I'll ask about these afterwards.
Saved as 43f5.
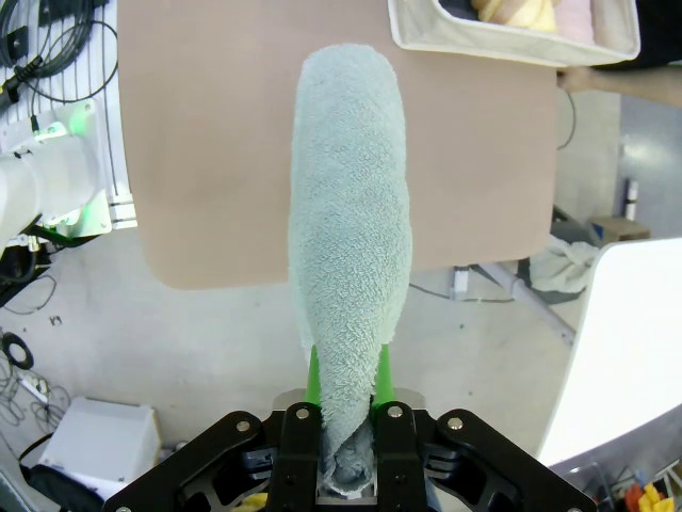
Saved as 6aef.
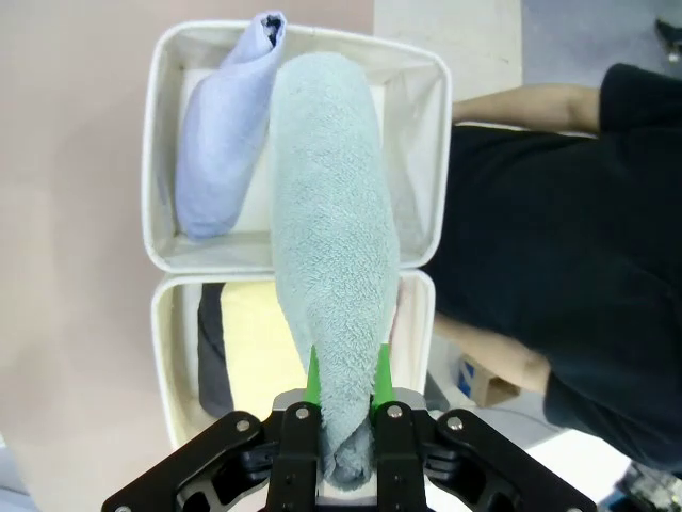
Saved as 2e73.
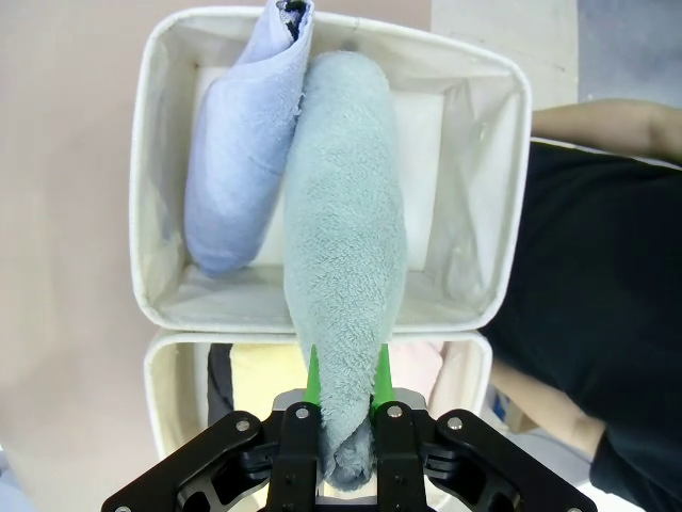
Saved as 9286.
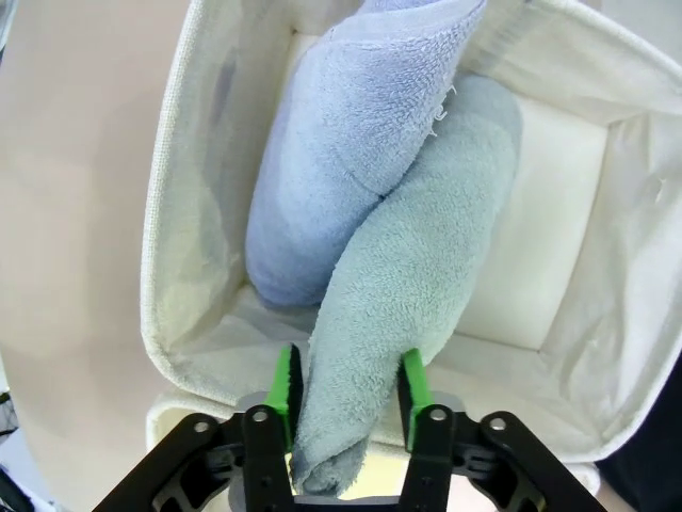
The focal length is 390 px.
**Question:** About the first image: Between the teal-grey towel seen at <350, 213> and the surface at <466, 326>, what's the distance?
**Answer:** About 1.64 m apart.

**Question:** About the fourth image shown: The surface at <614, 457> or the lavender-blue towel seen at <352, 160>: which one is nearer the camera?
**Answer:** The lavender-blue towel seen at <352, 160>, I think.

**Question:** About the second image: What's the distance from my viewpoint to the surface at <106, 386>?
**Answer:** The camera is 0.45 m from the surface at <106, 386>.

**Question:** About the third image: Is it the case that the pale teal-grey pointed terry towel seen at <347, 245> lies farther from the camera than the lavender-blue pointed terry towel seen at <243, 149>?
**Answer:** no

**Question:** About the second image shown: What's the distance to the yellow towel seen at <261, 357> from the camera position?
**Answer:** Estimated at 0.36 m.

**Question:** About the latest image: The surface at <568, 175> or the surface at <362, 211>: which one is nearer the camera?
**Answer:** It looks like the surface at <362, 211> is nearer.

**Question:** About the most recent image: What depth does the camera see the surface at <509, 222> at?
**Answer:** It's about 0.27 m away.

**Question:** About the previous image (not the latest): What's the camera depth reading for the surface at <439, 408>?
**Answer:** That's 0.38 m.

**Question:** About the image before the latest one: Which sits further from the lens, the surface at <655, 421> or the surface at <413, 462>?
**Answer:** Farther: the surface at <655, 421>

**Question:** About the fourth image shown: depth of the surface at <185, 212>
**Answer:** Its depth is about 0.18 m.

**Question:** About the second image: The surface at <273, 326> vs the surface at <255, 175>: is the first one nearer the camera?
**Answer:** yes

